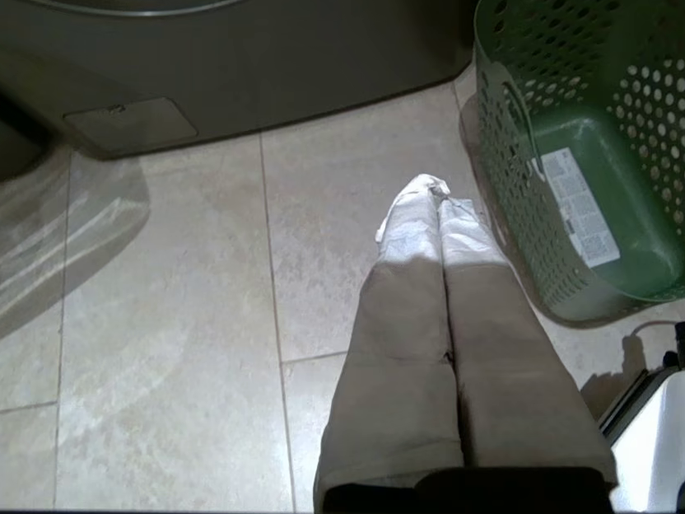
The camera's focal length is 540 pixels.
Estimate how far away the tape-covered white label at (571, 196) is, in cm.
83.4
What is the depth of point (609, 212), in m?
0.81
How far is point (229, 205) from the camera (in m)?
0.86
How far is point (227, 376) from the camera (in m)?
0.78
